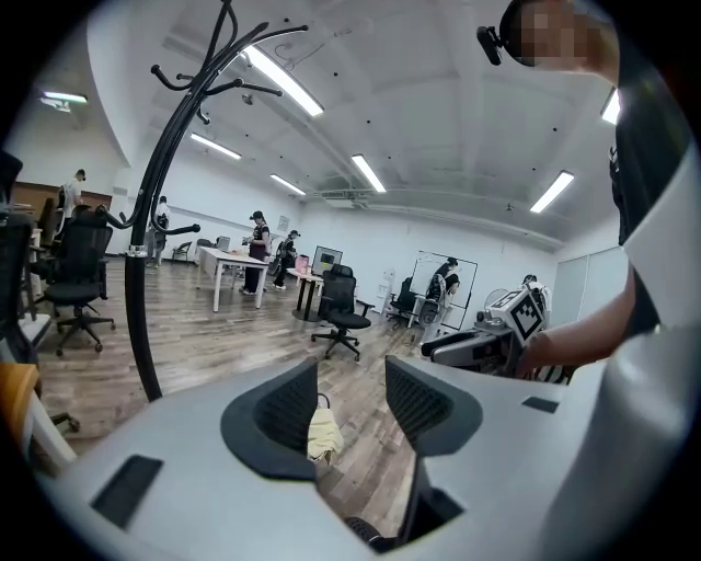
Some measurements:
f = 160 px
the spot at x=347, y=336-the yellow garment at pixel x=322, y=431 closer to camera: The yellow garment at pixel x=322, y=431.
